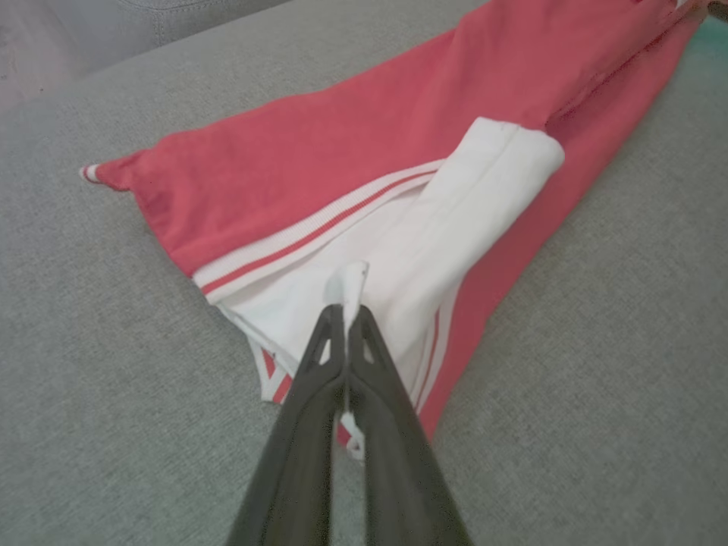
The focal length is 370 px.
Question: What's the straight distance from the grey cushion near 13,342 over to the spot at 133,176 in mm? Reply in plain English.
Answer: Straight-line distance, the grey cushion near 13,342 to the spot at 133,176: 87mm.

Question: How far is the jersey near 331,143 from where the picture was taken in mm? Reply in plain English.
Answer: The distance from the camera to the jersey near 331,143 is 191mm.

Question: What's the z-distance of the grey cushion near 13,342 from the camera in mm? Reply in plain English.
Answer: From where the picture was taken, the grey cushion near 13,342 is about 143mm away.

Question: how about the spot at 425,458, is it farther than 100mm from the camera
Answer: No.

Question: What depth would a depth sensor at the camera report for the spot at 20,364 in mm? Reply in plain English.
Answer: The distance from the camera to the spot at 20,364 is 139mm.

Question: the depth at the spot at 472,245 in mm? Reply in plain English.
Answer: The distance between the lens and the spot at 472,245 is 135mm.

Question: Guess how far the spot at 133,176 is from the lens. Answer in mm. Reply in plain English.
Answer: The spot at 133,176 is at a depth of 151mm.

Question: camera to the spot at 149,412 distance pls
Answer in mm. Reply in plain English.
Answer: Measured from the camera, the spot at 149,412 is 132mm away.

